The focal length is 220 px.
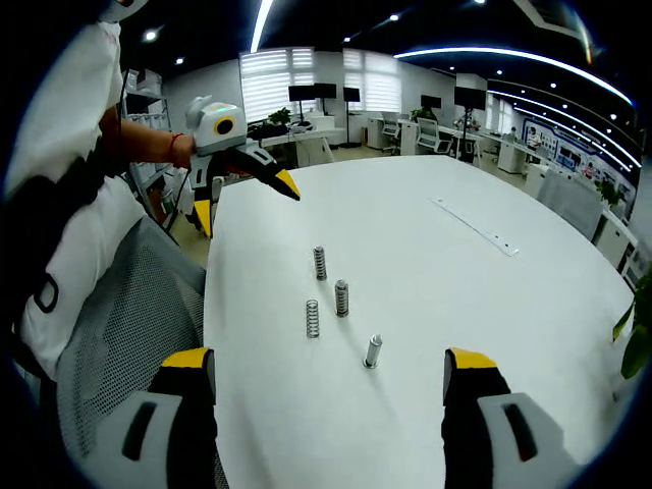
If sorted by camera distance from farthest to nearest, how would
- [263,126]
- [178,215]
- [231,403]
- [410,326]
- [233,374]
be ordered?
[178,215]
[263,126]
[410,326]
[233,374]
[231,403]

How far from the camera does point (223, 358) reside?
0.748 feet

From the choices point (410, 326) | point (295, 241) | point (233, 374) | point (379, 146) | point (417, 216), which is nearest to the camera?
point (233, 374)

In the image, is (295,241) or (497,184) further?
(497,184)

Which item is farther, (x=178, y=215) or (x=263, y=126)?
(x=178, y=215)

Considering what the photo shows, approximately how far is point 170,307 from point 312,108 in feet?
16.323

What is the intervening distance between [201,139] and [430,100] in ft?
19.773

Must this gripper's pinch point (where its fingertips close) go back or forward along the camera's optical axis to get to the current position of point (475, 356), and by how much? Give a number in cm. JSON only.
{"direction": "back", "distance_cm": 4.3}

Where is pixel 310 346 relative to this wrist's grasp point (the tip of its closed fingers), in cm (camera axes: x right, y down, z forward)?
(-2.9, 5.4, 11.8)

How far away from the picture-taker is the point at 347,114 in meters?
4.208

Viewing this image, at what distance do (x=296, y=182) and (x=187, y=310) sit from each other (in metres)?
0.539

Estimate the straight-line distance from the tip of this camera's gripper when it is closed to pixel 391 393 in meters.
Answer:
0.126

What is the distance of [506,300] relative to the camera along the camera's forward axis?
0.855 ft

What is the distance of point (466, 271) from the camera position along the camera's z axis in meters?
0.324

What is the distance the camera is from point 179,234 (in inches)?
79.49

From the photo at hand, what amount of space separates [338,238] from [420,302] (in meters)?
0.201

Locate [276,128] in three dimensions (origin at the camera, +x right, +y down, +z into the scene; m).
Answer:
(-0.591, -1.358, 2.029)

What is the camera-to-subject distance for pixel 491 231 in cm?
41.6

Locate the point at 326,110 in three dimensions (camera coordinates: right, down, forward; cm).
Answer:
(-8.6, -319.8, 407.9)

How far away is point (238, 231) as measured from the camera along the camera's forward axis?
46.9 centimetres

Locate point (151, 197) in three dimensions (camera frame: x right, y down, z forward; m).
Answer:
(-1.915, -0.591, 1.644)

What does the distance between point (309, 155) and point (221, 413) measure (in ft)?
10.484

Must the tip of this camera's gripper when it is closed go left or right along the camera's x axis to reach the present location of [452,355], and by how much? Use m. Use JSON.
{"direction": "right", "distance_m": 0.061}

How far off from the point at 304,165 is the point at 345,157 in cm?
129.2

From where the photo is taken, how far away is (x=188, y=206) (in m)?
1.497

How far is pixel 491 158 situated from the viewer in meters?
4.374

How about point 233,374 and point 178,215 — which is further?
point 178,215
